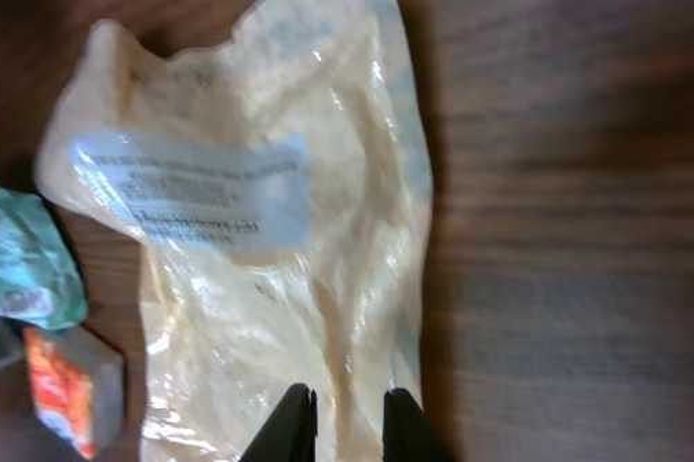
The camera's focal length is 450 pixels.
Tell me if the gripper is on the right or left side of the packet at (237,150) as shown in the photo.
right
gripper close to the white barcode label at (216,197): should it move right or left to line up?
left
